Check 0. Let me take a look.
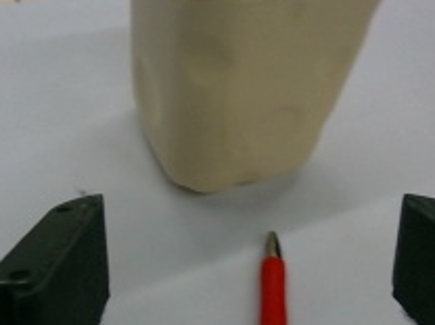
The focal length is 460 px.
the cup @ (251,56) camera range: 0.17 metres
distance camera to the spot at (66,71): 0.28 metres
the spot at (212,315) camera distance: 0.19 metres
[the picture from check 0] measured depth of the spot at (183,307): 0.19 metres
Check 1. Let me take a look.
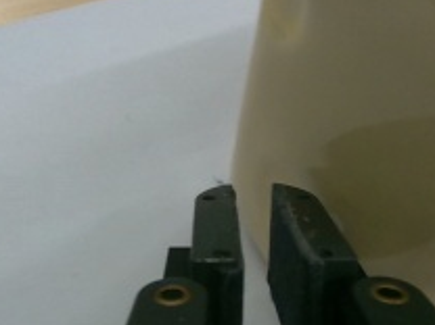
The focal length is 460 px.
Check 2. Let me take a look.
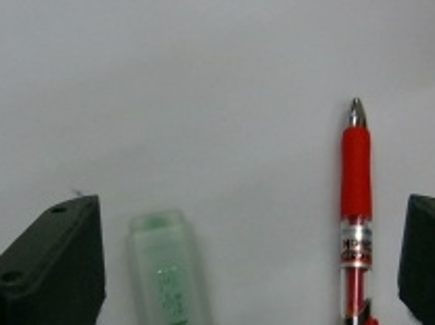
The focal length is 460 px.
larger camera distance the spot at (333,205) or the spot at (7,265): the spot at (333,205)
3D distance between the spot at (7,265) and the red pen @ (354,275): 0.13 metres
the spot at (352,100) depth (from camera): 0.19 metres
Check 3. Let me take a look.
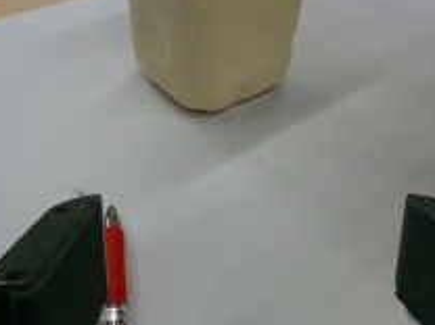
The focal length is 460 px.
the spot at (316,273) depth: 0.20 metres
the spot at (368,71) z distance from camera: 0.33 metres
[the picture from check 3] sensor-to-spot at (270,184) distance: 0.24 metres
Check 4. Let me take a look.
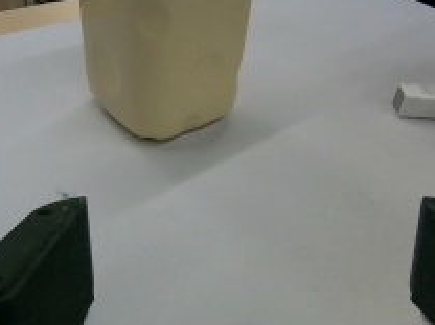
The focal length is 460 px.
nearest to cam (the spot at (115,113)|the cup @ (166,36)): the cup @ (166,36)
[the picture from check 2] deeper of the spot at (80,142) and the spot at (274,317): the spot at (80,142)
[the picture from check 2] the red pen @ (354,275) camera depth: 0.16 metres
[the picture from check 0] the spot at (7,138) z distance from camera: 0.24 metres
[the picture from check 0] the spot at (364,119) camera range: 0.29 metres
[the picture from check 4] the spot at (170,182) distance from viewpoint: 0.27 metres
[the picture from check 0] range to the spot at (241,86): 0.18 metres
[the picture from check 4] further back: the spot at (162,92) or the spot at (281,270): the spot at (162,92)
